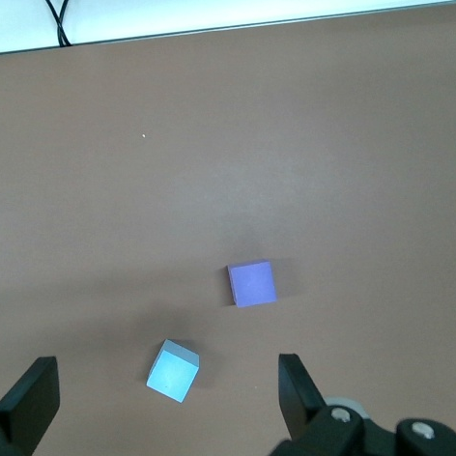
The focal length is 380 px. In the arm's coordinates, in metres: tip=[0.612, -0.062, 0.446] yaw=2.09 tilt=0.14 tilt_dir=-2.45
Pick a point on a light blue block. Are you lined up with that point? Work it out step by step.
Light blue block: pixel (175, 368)
Going straight down, the gripper lands at: (191, 268)
Error right in the image ≈ -0.024 m
Error up in the image ≈ -0.143 m
Image right, in the arm's axes = (cos(yaw), sin(yaw)) = (cos(2.09), sin(2.09)) = (-0.496, 0.868)
Image up, in the arm's axes = (-sin(yaw), cos(yaw)) = (-0.868, -0.496)
Move = error right × image right + error up × image up = -0.024 × (-0.496, 0.868) + (-0.143) × (-0.868, -0.496) = (0.136, 0.050) m
Goal = tip + move = (0.612, -0.062) + (0.136, 0.050) = (0.748, -0.012) m
Distance to move = √(0.136² + 0.050²) = 0.145 m
Lined up (within 0.02 m)? 0.145 ≥ 0.02, so no
